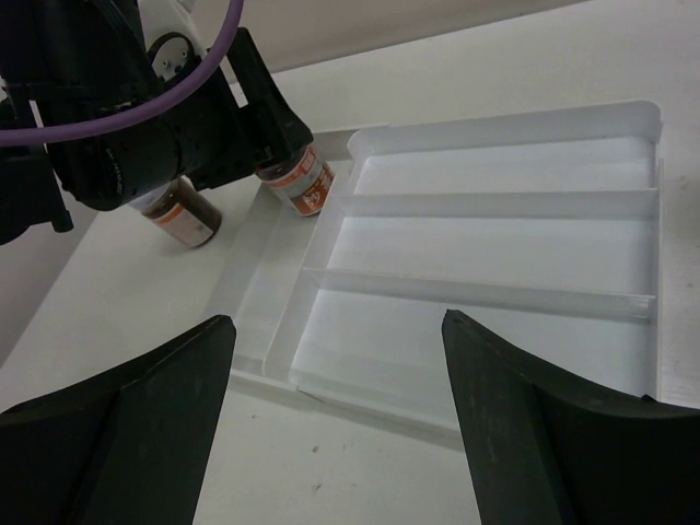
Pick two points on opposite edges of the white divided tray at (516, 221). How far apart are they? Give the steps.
Physical size ≈ 36.9 cm
Edges: (212, 300), (657, 255)
Size in pixels = √((657 - 212)² + (300 - 255)²) = 447 px
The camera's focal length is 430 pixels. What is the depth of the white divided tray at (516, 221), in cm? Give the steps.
Distance = focal length · physical size / size in pixels = 430 · 36.9 / 447 = 35.5 cm
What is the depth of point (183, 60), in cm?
30.5
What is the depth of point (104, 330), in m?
0.53
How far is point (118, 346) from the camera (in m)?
0.50
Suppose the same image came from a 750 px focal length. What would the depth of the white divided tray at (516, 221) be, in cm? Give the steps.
Distance = focal length · physical size / size in pixels = 750 · 36.9 / 447 = 61.9 cm
